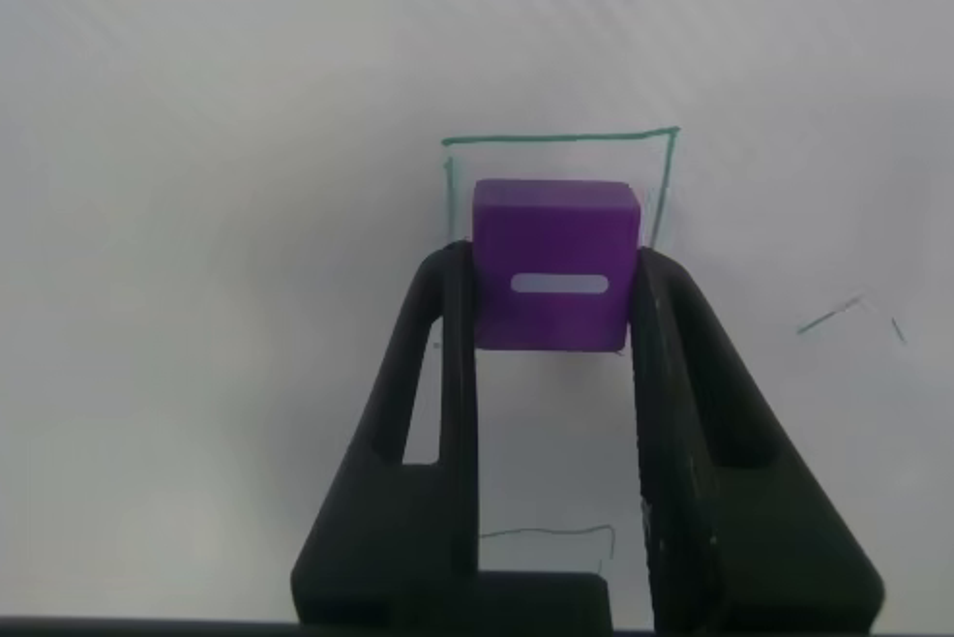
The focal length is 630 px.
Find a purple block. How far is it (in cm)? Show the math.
Location: (554, 246)
Edge pixels: (556, 181), (556, 349)
Size in the image = 349 - 181 = 168 px
True size ≈ 3.2 cm
Distance = focal length × true size / size in the image = 630 × 3.2 / 168 = 12.0 cm
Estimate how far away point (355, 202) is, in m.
0.130
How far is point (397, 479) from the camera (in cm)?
7.7
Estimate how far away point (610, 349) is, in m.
0.122
